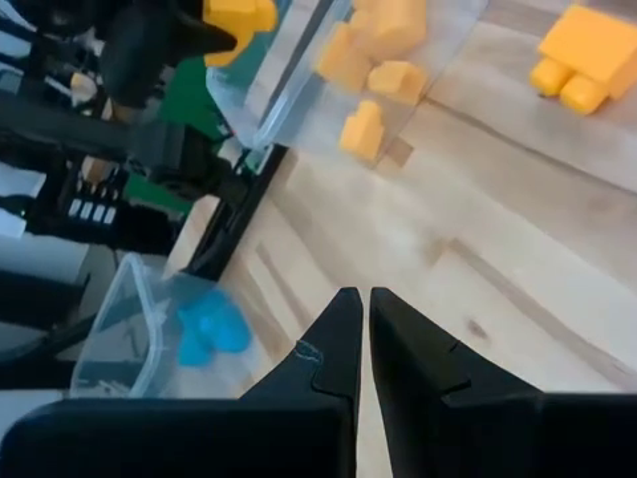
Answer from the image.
far object the small orange block located at (600, 52) vs the yellow plastic block located at (396, 79) - The yellow plastic block
the small orange block located at (600, 52) ↔ the yellow plastic block located at (396, 79) distance - 18 centimetres
the yellow plastic block located at (396, 79) estimated length - 6 centimetres
